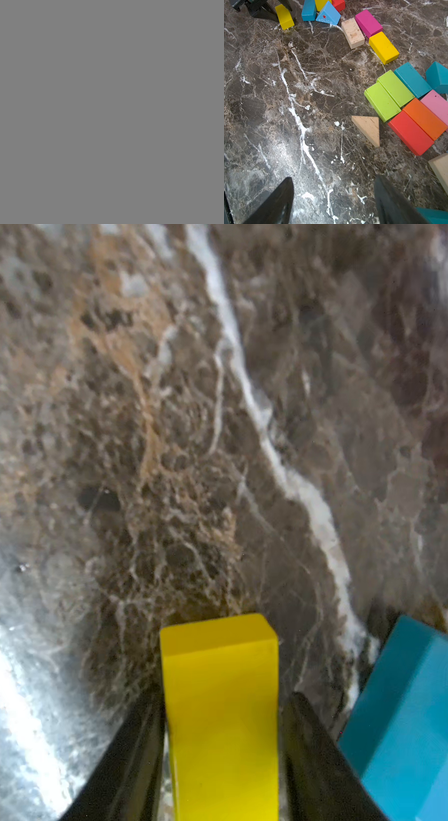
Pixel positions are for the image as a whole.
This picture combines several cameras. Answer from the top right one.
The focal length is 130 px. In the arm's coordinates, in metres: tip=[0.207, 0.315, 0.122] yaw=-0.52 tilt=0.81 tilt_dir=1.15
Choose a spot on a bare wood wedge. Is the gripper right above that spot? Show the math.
Bare wood wedge: at (368, 129)
Spot straight below the gripper: (342, 170)
Error right in the picture ~ 0.041 m
Error up in the picture ~ 0.055 m
Picture right, in the arm's axes = (cos(yaw), sin(yaw)) = (cos(-0.52), sin(-0.52)) = (0.868, -0.497)
Picture up, in the arm's axes = (-sin(yaw), cos(yaw)) = (0.497, 0.868)
Move = error right * picture right + error up * picture up = 0.041 * (0.868, -0.497) + 0.055 * (0.497, 0.868) = (0.063, 0.027) m
New position = tip + move = (0.207, 0.315) + (0.063, 0.027) = (0.270, 0.342) m
Distance to move = sqrt(0.063**2 + 0.027**2) = 0.069 m
Lined up (within 0.02 m)? 0.069 >= 0.02, so no
